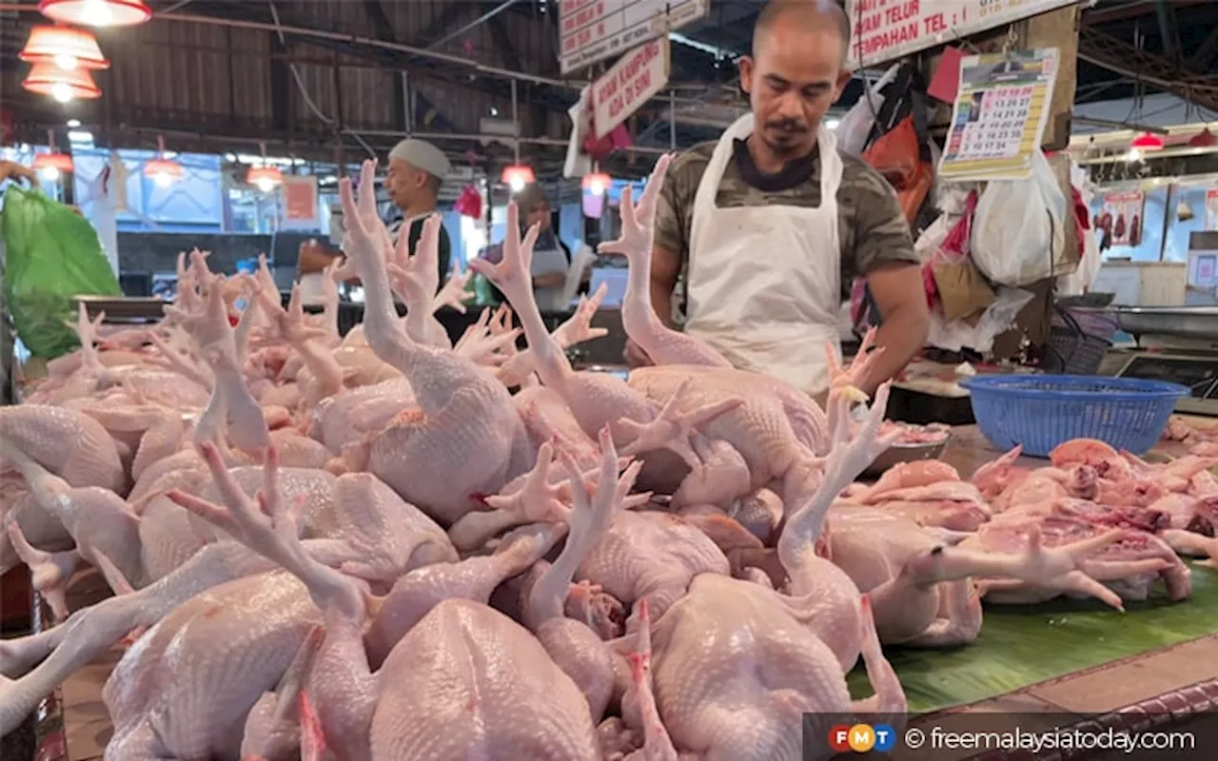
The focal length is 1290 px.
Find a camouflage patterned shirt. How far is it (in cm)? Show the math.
Position in the image: (792, 186)
Opposite edges: (665, 186), (906, 223)
Size in pixels = √((906 − 665)² + (223 − 186)²) = 244 px
Actual size ≈ 42.6 cm
Depth = focal length × actual size / size in pixels = 1290 × 42.6 / 244 = 225.2 cm
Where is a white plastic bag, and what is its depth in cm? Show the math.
Position in the image: (1022, 228)
Opposite edges: (1009, 283), (1039, 151)
Size in pixels = √((1039 − 1009)² + (283 − 151)²) = 135 px
Actual size ≈ 29.1 cm
Depth = focal length × actual size / size in pixels = 1290 × 29.1 / 135 = 278.1 cm
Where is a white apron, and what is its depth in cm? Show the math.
Position in the image: (768, 273)
Opposite edges: (751, 114), (779, 378)
Size in pixels = √((779 − 751)² + (378 − 114)²) = 265 px
Actual size ≈ 46.6 cm
Depth = focal length × actual size / size in pixels = 1290 × 46.6 / 265 = 226.8 cm
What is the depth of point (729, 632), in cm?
120.4
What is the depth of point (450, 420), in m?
1.314
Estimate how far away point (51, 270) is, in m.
2.793
